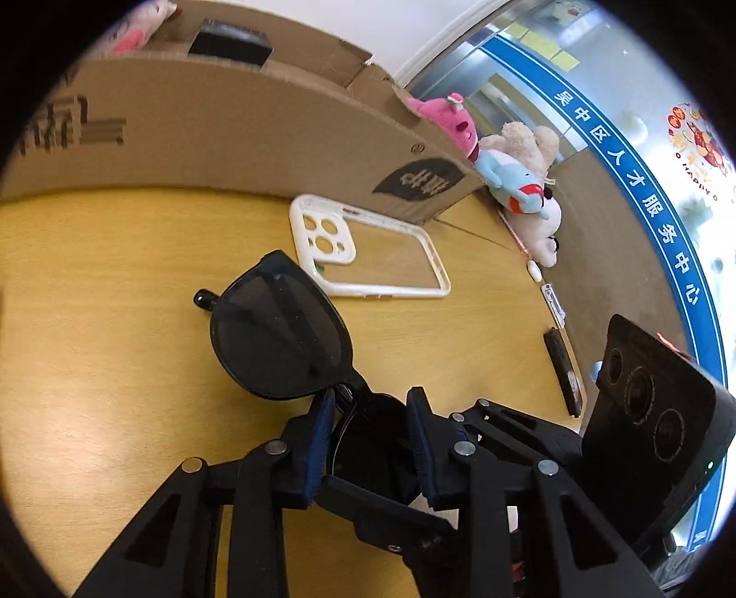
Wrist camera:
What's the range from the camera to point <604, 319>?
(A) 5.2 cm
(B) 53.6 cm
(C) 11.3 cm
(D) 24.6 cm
B
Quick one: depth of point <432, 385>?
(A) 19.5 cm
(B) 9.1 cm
A
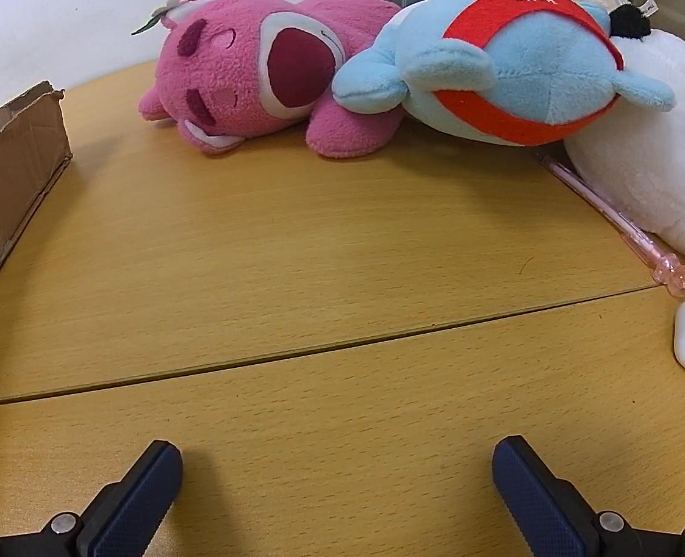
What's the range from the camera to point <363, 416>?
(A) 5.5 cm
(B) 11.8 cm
B
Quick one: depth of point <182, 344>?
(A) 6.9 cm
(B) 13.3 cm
B
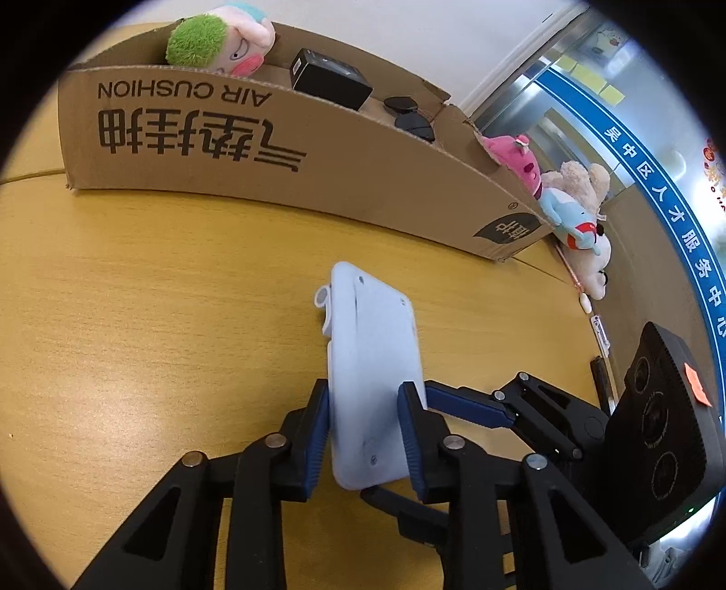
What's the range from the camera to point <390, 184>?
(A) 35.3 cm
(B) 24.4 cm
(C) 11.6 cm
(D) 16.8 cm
D
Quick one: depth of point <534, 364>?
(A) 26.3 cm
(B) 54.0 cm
A
